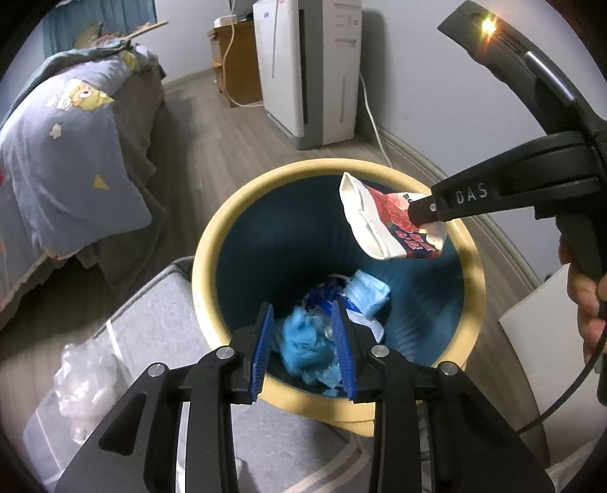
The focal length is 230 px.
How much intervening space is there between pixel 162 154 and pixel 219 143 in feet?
0.92

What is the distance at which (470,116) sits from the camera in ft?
1.25

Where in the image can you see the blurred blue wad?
(307, 347)

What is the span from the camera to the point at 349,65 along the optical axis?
0.54 meters

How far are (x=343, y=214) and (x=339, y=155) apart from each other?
504mm

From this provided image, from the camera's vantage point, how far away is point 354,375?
6.8cm

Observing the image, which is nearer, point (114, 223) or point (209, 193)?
point (114, 223)

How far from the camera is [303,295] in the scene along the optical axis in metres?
0.38

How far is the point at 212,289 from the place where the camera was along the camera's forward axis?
17.1 centimetres

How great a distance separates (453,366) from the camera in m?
0.06

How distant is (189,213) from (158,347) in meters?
0.50

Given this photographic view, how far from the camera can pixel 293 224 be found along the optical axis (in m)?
0.29

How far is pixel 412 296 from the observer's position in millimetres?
295

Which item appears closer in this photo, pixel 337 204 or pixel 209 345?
pixel 209 345

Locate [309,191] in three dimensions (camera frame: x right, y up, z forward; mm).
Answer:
(6, 69, 267)

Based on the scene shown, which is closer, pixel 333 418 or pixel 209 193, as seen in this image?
pixel 333 418

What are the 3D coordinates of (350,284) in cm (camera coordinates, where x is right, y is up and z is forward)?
(7.7, -5.6, 37.9)

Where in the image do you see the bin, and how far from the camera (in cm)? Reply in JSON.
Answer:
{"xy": [205, 242], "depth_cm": 19.0}

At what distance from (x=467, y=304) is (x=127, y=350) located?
1.026ft
